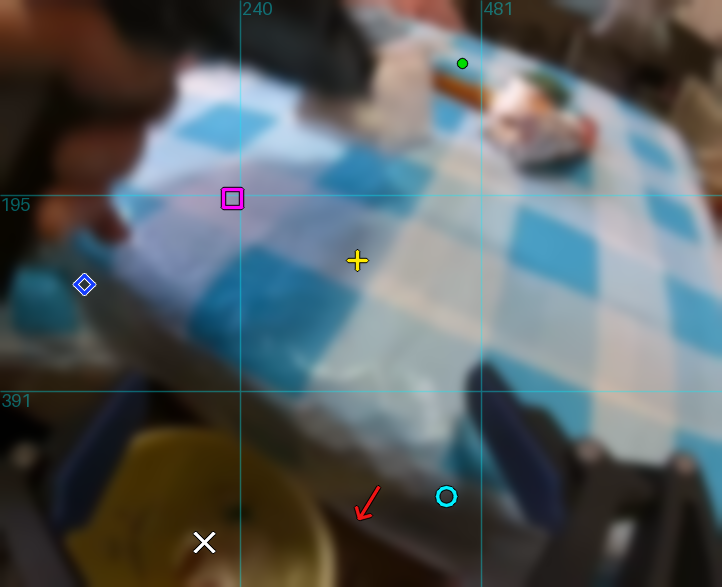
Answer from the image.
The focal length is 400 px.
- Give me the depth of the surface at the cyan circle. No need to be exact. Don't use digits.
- Thirteen centimetres.
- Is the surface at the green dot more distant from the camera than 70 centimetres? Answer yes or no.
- No.
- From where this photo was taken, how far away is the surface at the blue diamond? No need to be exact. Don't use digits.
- Twenty-two centimetres.
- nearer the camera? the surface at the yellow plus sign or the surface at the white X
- The surface at the yellow plus sign.
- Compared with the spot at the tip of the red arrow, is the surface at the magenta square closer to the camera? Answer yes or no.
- Yes.
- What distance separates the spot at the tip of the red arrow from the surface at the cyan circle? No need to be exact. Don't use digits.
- Thirteen centimetres.
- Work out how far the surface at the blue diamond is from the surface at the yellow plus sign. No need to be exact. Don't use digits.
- Nineteen centimetres.
